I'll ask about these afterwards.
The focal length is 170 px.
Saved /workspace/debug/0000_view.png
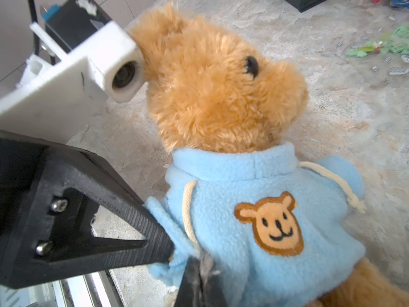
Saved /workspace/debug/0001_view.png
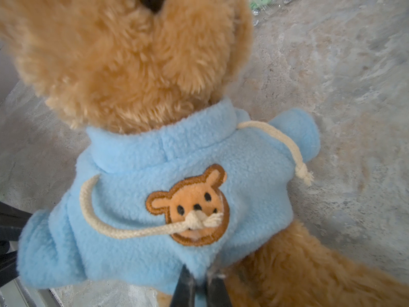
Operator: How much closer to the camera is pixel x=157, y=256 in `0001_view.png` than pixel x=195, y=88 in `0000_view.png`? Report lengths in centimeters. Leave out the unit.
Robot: 2.6
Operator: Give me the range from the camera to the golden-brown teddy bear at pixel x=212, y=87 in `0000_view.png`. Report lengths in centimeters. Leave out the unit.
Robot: 10.4
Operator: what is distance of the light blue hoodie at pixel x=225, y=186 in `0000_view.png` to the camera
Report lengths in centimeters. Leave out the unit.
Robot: 9.8
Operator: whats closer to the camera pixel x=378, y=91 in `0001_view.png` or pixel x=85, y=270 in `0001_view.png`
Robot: pixel x=85, y=270 in `0001_view.png`
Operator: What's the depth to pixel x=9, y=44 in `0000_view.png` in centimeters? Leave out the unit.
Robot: 40.6
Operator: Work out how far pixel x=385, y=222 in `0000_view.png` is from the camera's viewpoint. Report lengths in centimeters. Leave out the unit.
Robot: 16.3
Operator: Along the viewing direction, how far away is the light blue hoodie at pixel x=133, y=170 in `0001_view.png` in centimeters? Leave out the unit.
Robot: 8.5
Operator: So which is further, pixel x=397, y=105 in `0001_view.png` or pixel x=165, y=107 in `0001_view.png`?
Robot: pixel x=397, y=105 in `0001_view.png`
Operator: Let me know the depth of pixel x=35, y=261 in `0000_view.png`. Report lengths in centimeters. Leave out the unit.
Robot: 7.7
